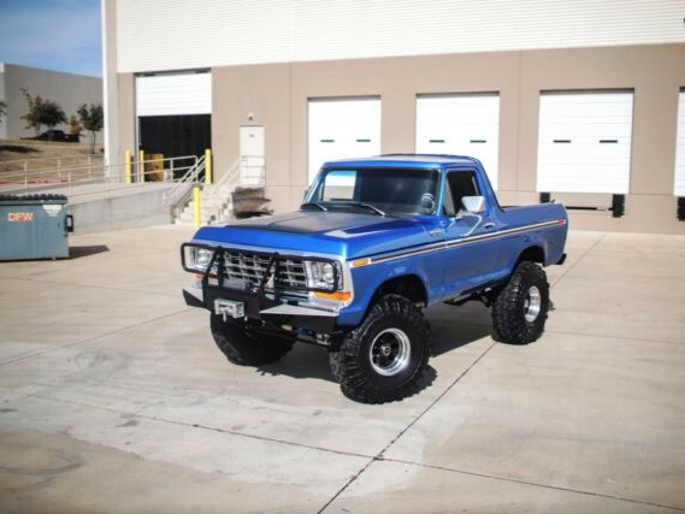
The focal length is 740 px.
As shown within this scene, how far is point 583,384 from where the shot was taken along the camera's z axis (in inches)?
267

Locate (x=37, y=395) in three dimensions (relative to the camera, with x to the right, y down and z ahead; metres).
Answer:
(-2.66, 1.21, 6.53)

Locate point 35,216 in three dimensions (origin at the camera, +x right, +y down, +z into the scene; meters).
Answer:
(-6.01, -0.80, 14.62)

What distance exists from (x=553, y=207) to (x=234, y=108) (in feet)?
62.3

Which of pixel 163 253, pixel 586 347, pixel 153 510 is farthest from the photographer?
pixel 163 253

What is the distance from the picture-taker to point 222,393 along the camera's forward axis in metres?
6.59

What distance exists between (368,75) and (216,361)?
17930 mm

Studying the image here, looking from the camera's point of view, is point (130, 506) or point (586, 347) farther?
point (586, 347)

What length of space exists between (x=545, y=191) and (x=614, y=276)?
926 centimetres

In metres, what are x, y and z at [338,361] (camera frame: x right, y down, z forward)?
(-0.03, 0.85, 6.03)

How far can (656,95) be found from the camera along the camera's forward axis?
20540 mm

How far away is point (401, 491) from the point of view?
459 centimetres

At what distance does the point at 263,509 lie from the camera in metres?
4.38

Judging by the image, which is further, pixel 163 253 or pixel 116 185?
pixel 116 185

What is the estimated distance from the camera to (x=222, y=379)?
700 centimetres

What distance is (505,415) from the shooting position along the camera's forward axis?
234 inches

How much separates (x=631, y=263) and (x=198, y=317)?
944 cm

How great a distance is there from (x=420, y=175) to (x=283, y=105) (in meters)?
18.9

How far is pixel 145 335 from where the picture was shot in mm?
8744

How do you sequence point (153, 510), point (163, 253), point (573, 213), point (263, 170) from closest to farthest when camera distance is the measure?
point (153, 510), point (163, 253), point (573, 213), point (263, 170)

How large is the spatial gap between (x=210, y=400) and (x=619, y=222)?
1758 centimetres

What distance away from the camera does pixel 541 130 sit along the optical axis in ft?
72.4

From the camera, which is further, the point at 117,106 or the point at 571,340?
the point at 117,106
